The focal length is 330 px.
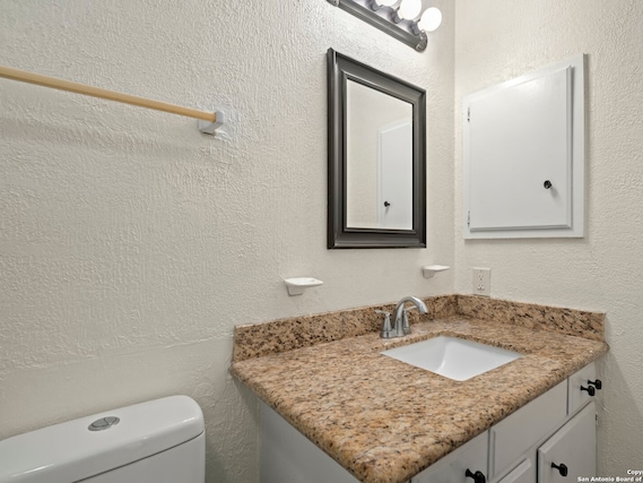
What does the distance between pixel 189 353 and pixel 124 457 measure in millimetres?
259

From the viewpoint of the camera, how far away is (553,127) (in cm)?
123

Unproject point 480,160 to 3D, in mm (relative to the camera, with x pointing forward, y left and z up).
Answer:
(1436, -680, 349)

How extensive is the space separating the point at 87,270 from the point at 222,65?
0.62 metres

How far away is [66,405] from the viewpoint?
69 centimetres

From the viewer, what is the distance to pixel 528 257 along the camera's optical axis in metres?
1.32

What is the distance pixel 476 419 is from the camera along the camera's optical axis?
613 millimetres

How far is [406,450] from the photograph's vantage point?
0.51 meters

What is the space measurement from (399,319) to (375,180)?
1.67 ft

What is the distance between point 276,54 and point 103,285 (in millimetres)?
792

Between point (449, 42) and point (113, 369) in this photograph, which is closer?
point (113, 369)

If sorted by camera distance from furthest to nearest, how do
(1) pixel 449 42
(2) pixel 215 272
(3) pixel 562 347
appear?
(1) pixel 449 42
(3) pixel 562 347
(2) pixel 215 272

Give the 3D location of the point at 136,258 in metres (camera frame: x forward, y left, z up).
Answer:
(0.76, 0.43, -0.04)

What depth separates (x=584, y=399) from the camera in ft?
3.46

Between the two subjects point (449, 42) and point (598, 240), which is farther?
point (449, 42)

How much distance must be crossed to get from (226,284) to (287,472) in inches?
19.2

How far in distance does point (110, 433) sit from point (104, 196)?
49 cm

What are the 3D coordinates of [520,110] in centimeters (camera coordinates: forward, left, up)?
(131, -77, 51)

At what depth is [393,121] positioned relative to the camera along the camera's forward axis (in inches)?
50.5

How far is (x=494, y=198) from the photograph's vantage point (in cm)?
139

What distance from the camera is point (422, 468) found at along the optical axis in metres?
0.50

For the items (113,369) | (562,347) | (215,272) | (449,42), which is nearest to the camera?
(113,369)

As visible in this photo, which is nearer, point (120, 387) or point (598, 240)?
point (120, 387)
